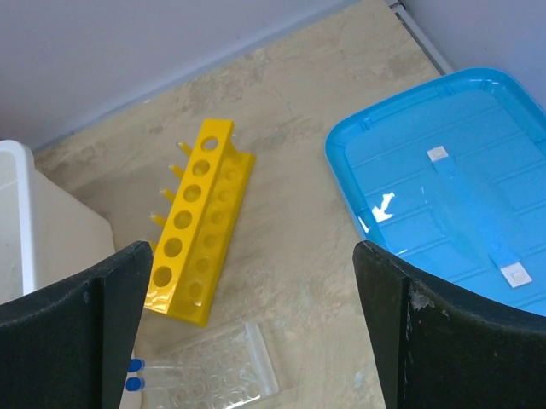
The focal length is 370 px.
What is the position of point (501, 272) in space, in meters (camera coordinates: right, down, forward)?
(0.230, 0.069, 0.378)

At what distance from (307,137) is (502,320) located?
448mm

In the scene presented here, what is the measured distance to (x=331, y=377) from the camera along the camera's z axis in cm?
38.2

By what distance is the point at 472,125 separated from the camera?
44.8 cm

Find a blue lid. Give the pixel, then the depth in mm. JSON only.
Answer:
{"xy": [476, 197], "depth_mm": 413}

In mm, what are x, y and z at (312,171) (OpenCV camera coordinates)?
(51, -42, 483)

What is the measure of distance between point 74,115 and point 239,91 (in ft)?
0.973

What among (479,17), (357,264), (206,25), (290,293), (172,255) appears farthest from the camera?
(206,25)

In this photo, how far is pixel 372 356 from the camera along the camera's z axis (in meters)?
0.381

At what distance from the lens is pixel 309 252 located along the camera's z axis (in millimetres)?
441

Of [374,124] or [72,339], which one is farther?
[374,124]

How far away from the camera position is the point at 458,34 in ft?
1.691

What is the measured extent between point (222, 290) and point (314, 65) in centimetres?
35.2

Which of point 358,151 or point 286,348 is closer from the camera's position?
point 286,348

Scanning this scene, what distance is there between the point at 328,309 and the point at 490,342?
0.358 meters

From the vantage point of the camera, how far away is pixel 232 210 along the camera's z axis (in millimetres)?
472

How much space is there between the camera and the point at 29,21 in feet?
1.546

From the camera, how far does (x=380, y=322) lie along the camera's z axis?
0.121 metres
